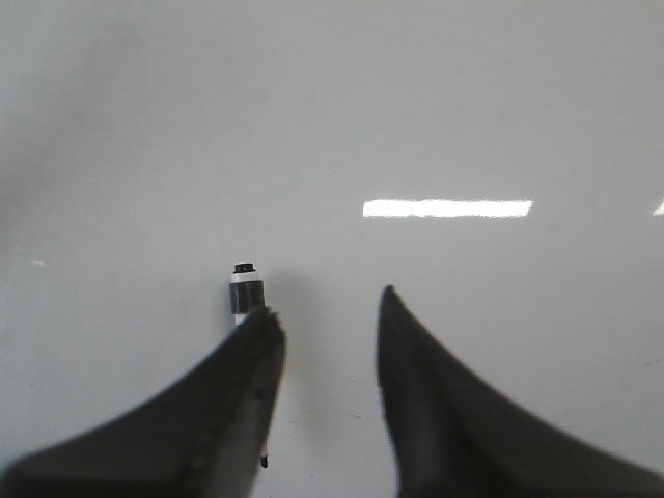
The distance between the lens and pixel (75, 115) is 39 cm.
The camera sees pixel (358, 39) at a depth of 39 cm.
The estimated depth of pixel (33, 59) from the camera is 40 cm.
